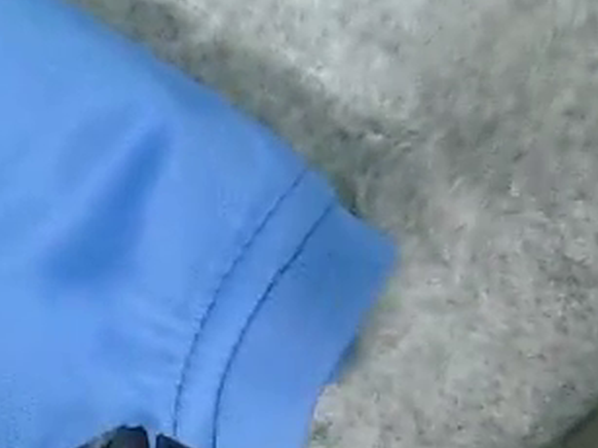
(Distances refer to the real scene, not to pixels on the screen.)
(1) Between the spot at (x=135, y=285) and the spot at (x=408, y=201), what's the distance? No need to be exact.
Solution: Straight line: 61 mm.
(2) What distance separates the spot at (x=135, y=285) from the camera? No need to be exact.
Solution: It's 172 mm away.
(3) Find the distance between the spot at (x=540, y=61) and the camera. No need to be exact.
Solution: It's 186 mm away.
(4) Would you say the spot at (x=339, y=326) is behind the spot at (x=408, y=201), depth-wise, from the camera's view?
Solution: nope
